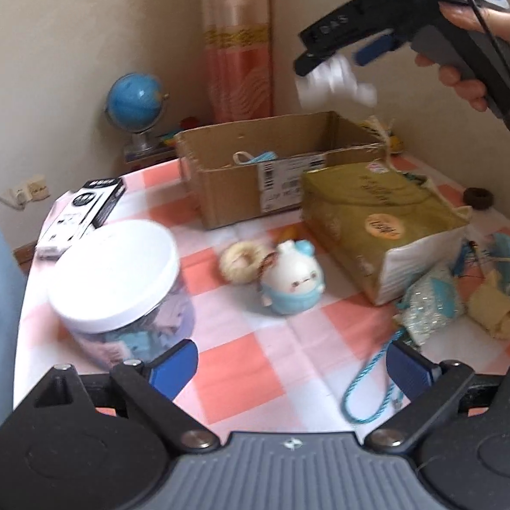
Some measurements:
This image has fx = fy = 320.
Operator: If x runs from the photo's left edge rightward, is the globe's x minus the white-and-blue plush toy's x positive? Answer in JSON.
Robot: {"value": "no"}
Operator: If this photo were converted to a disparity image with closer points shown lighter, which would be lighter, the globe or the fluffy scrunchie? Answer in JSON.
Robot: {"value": "the fluffy scrunchie"}
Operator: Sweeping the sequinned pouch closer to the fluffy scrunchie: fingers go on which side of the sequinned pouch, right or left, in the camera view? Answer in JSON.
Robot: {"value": "right"}
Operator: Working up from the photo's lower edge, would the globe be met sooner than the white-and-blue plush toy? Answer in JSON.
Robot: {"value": "no"}
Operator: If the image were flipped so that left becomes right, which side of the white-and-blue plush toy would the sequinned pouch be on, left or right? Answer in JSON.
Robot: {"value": "left"}
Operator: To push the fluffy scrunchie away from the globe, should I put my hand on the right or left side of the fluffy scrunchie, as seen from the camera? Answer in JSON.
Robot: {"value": "left"}
